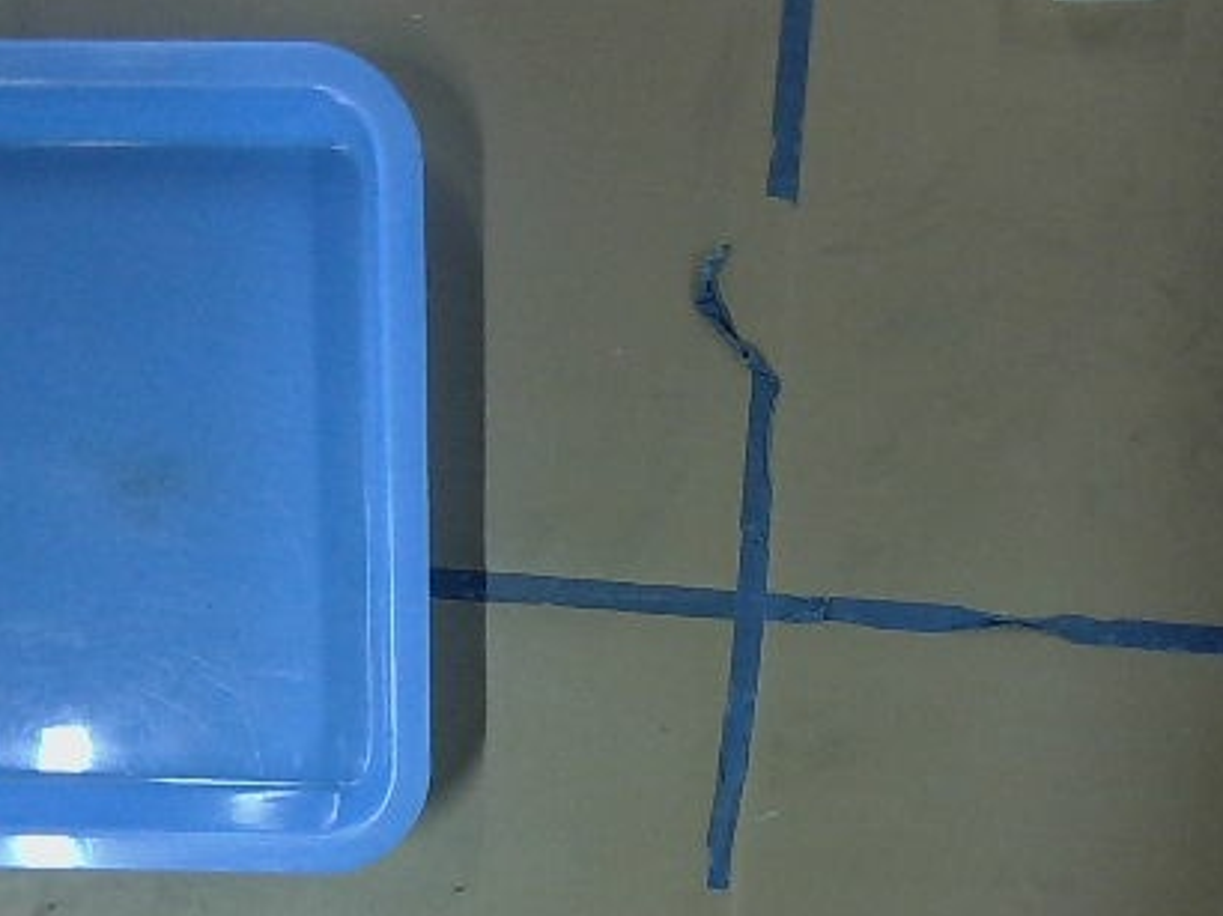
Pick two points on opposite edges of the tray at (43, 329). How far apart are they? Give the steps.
Actual size ~ 26.3 cm
Opposite edges: (46, 43), (46, 863)
Size in pixels = 863 - 43 = 820 px
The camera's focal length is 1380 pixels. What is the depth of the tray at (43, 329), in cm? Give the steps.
Distance = focal length * actual size / size in pixels = 1380 * 26.3 / 820 = 44.3 cm
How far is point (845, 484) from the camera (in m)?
0.47
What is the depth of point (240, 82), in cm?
42.1
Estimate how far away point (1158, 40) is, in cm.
44.4
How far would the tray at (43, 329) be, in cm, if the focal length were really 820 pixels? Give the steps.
Distance = focal length * actual size / size in pixels = 820 * 26.3 / 820 = 26.3 cm
